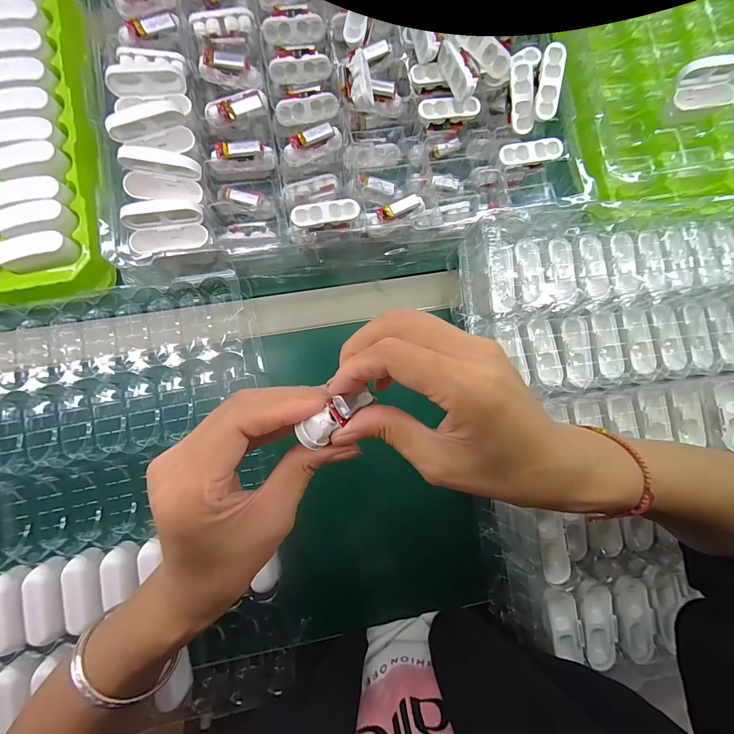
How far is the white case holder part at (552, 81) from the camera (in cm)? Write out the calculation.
Edges: (557, 41), (543, 122)
True size ~ 7.7 cm
Size in the image = sqrt((557 - 543)**2 + (122 - 41)**2) = 82 px
Focal length ~ 340 px
Distance from the camera = focal length * true size / size in the image = 340 * 7.7 / 82 = 31.9 cm
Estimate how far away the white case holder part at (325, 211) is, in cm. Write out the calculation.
Edges: (290, 218), (360, 209)
True size ~ 6.7 cm
Size in the image = sqrt((360 - 290)**2 + (218 - 209)**2) = 71 px
Distance from the camera = focal length * true size / size in the image = 340 * 6.7 / 71 = 32.1 cm
